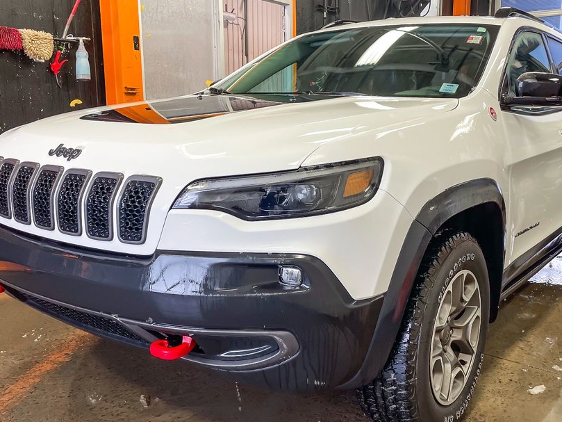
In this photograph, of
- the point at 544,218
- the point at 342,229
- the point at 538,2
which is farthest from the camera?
the point at 538,2

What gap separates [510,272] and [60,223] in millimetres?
1727

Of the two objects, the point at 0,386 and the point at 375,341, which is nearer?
the point at 375,341

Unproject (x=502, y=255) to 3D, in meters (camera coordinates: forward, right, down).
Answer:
(2.10, 0.84, 0.17)

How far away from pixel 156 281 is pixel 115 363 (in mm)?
1329

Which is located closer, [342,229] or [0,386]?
[342,229]

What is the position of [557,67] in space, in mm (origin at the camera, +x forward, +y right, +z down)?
(3089, 1531, -792)

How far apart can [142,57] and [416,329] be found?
3.57m

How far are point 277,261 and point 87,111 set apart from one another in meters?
1.19

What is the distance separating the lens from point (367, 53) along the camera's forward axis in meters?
2.60

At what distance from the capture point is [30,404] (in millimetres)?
2201

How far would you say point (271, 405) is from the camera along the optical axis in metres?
2.15

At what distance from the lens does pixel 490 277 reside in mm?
2171

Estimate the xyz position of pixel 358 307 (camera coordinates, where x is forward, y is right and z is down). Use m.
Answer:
(1.40, 0.19, 0.24)

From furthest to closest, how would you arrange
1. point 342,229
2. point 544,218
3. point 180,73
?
point 180,73
point 544,218
point 342,229

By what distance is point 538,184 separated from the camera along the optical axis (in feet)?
7.91

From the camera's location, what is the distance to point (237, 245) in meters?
1.36

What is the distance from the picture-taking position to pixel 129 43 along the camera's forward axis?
4313 millimetres

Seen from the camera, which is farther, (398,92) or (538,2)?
(538,2)

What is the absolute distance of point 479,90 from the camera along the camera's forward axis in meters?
2.10

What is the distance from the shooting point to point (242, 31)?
5549 millimetres

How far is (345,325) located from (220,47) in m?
4.34

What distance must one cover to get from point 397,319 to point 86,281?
2.76ft
